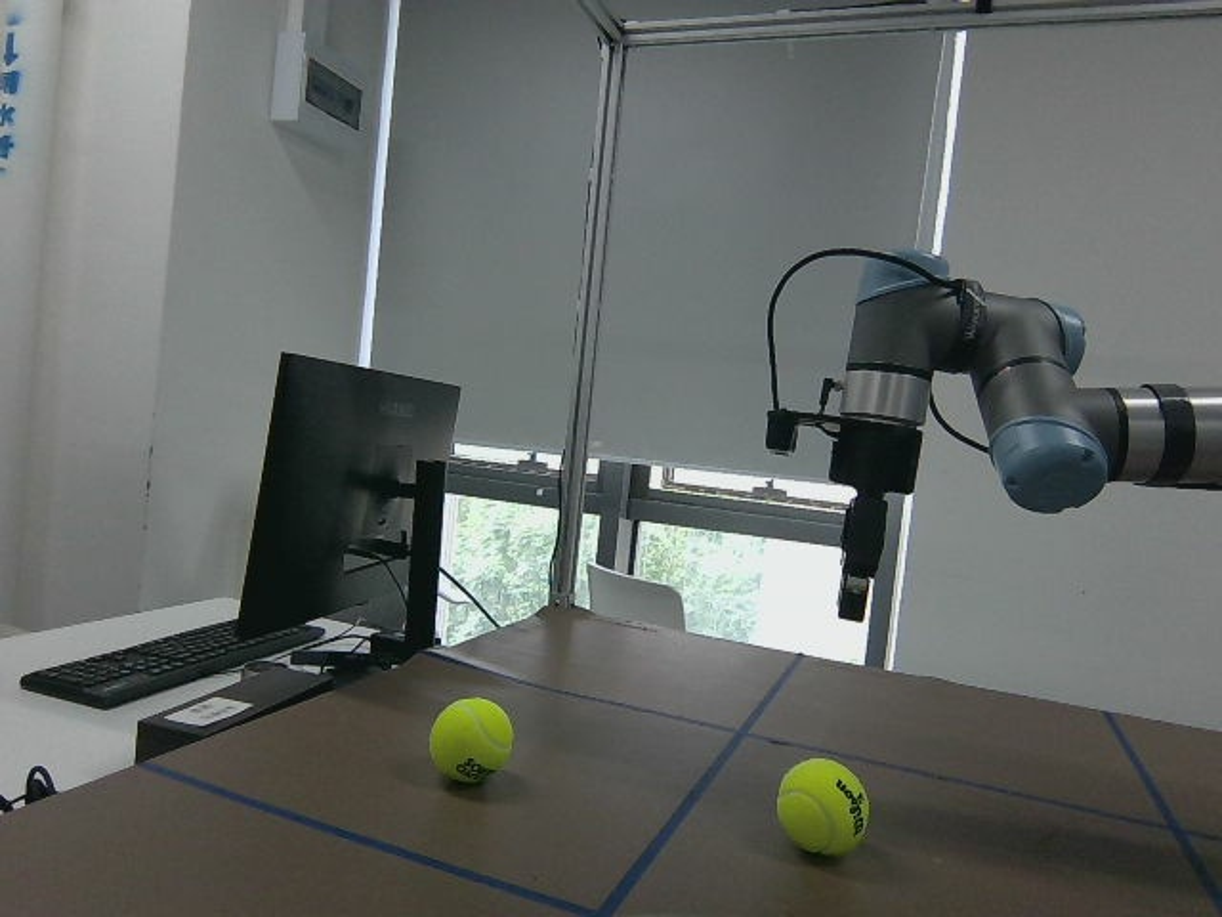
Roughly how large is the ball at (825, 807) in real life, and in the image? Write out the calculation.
Real size ≈ 6.8 cm
Opposite edges: (778, 807), (869, 807)
Apparent size = 869 - 778 = 91 px
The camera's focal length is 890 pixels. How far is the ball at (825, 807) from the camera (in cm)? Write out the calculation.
Distance from the camera = focal length * real size / apparent size = 890 * 6.8 / 91 = 66.5 cm
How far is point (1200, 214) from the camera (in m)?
2.120
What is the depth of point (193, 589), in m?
2.328
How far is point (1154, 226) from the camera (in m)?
2.152
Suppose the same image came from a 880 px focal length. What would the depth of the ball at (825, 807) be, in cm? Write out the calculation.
Distance from the camera = focal length * real size / apparent size = 880 * 6.8 / 91 = 65.8 cm
